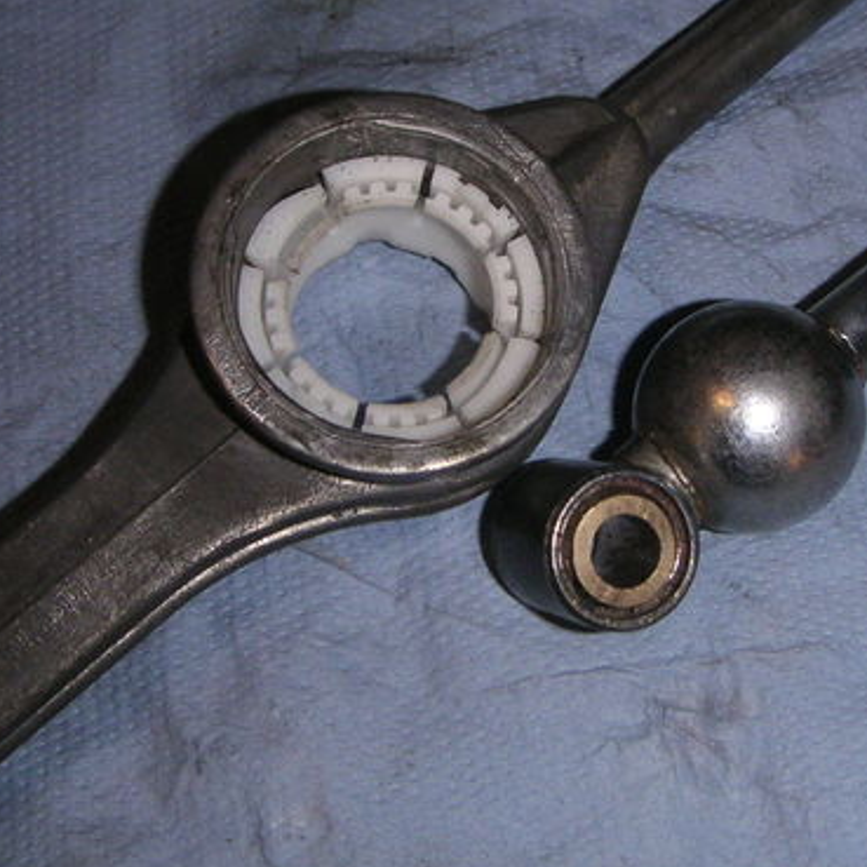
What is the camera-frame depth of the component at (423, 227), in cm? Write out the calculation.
Edges: (236, 297), (546, 297)
Actual size across the view ≈ 4.2 cm
Size in pixels = 546 − 236 = 310 px
Focal length ≈ 1650 px
Depth = focal length × actual size / size in pixels = 1650 × 4.2 / 310 = 22.4 cm
